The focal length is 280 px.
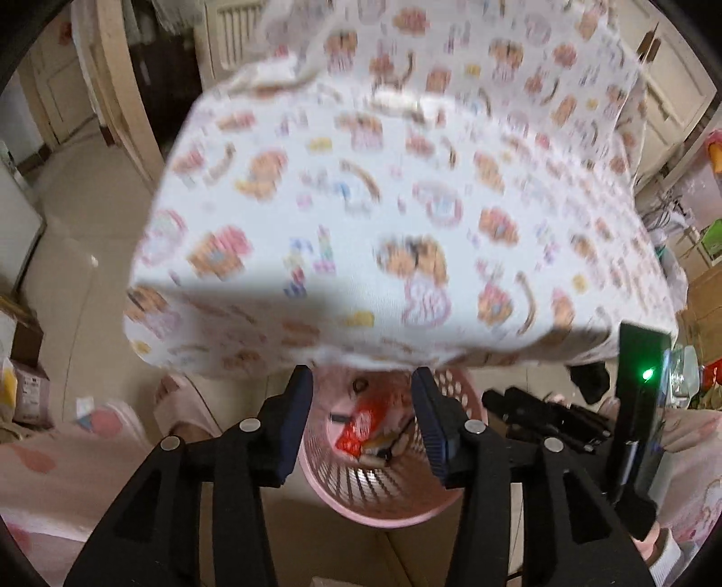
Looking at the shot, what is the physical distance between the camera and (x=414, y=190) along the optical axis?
162 mm

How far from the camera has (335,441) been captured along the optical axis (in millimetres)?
466

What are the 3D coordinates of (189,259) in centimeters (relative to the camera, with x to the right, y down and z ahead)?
(-8.6, -2.1, 12.1)

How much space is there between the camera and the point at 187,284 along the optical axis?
0.118m

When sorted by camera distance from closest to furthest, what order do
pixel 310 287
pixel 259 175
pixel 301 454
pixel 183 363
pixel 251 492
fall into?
pixel 251 492 → pixel 310 287 → pixel 259 175 → pixel 183 363 → pixel 301 454

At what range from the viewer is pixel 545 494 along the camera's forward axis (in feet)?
0.150

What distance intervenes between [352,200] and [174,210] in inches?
4.21

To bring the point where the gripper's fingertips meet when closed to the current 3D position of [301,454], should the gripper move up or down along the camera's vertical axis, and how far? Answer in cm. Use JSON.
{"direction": "down", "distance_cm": 13.5}

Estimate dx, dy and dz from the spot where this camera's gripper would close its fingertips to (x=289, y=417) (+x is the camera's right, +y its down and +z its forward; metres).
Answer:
(-0.022, 0.003, -0.049)

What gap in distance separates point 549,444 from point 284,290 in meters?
0.121

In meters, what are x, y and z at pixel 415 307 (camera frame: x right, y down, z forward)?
(0.027, 0.003, 0.132)

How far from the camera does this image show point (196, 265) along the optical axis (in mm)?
120

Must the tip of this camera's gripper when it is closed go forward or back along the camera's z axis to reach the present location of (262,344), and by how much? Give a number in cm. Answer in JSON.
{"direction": "forward", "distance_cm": 9.1}

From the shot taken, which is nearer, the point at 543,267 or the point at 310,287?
the point at 310,287

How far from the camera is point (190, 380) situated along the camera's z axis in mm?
461

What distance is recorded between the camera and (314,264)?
13.0 cm

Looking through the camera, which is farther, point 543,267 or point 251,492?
point 543,267

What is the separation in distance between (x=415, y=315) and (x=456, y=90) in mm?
253

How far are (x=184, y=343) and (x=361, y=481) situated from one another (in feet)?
1.163

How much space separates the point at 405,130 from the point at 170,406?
0.538 meters

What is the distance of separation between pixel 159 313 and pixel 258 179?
103mm

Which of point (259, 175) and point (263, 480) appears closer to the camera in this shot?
point (263, 480)

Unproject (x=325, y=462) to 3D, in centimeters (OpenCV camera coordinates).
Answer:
(-5.0, 23.9, 36.0)

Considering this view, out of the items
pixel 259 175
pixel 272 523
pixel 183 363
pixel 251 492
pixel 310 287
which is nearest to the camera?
pixel 251 492

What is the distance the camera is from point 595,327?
0.147 m

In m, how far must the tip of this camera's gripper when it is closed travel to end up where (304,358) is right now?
0.131

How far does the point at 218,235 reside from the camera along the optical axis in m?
0.129
